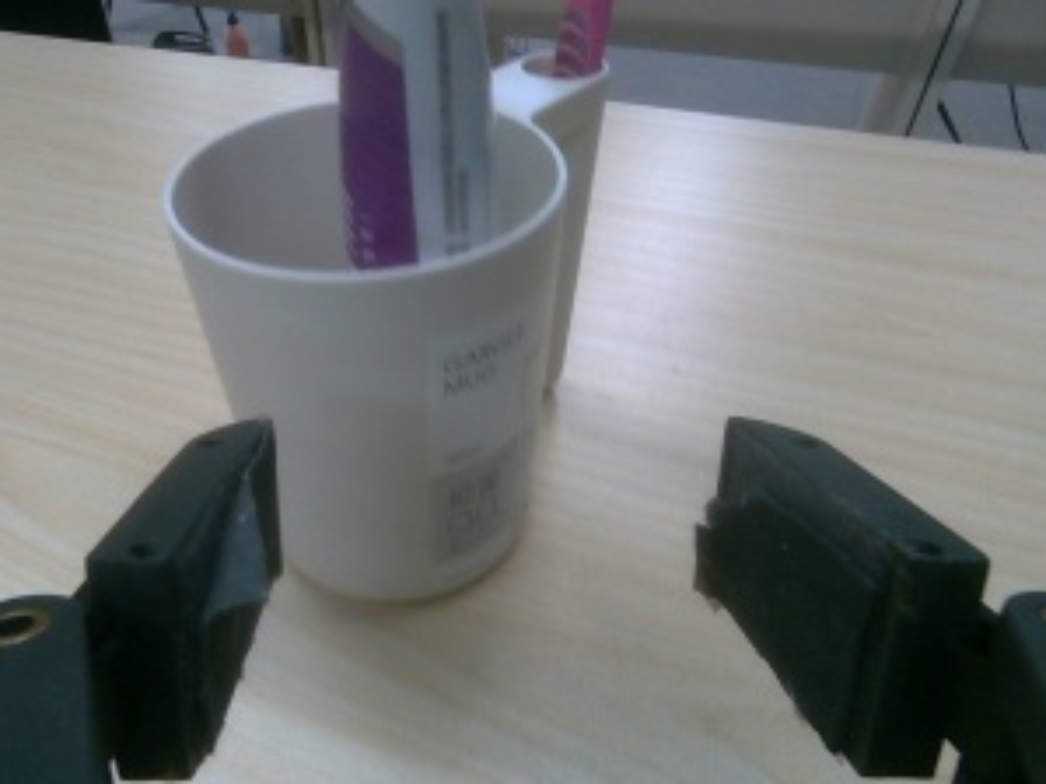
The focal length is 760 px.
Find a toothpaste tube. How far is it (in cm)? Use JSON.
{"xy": [418, 71], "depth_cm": 11.6}
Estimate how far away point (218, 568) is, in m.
0.076
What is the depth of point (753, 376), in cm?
24.7
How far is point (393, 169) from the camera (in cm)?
12.9
